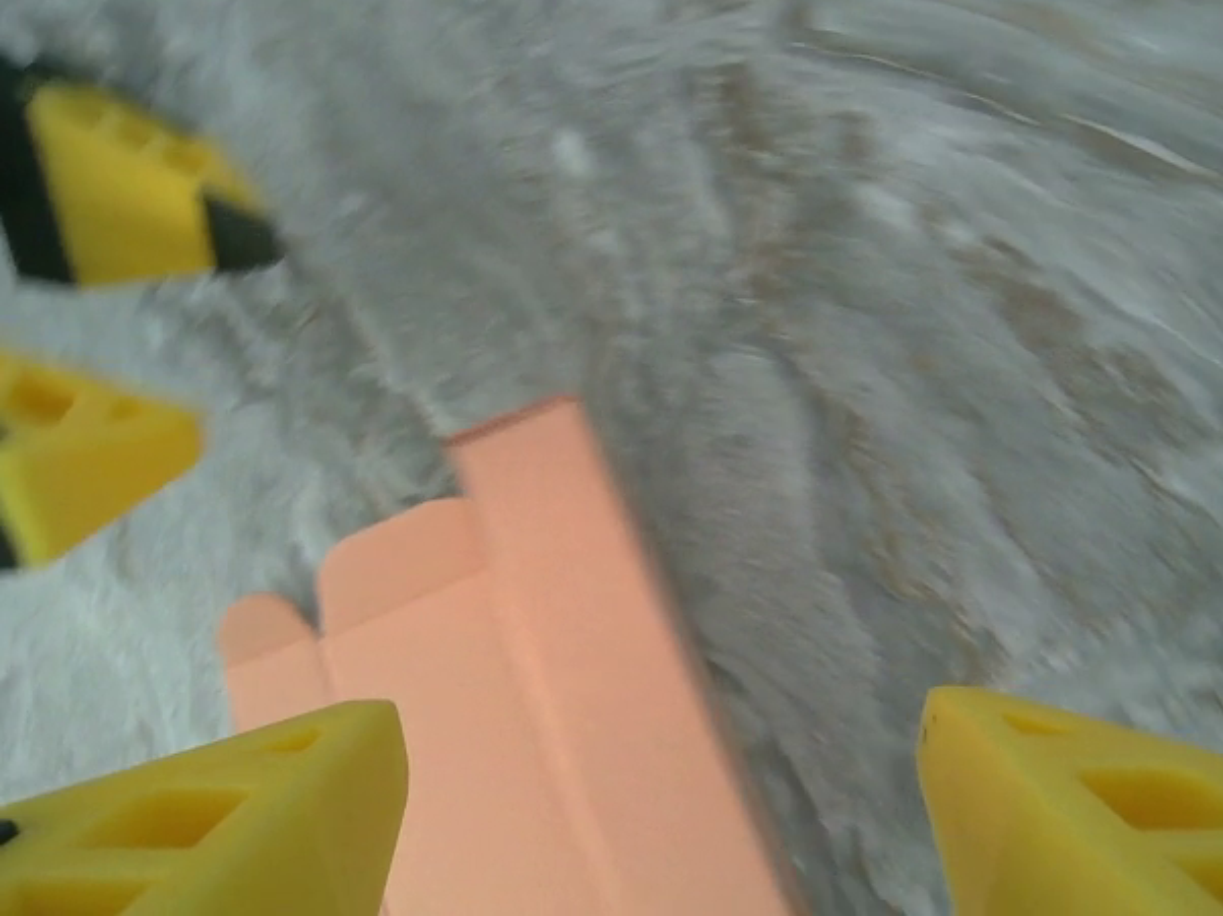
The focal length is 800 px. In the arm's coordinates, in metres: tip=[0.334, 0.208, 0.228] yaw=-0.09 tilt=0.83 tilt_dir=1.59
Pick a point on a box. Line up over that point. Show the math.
Box: at (547, 695)
Where the gripper would land: (716, 739)
Error right in the picture ≈ -0.042 m
Error up in the picture ≈ 0.011 m
Picture right, in the arm's axes = (cos(yaw), sin(yaw)) = (cos(-0.09), sin(-0.09)) = (0.996, -0.090)
Picture up, in the arm's axes = (-sin(yaw), cos(yaw)) = (0.090, 0.996)
Move = error right · picture right + error up · picture up = -0.042 · (0.996, -0.090) + 0.011 · (0.090, 0.996) = (-0.041, 0.015) m
Goal = tip + move = (0.334, 0.208) + (-0.041, 0.015) = (0.293, 0.223) m
Length of the move = √((-0.041)² + 0.015²) = 0.044 m
Lined up to begin with (within 0.02 m)? 0.044 ≥ 0.02, so no
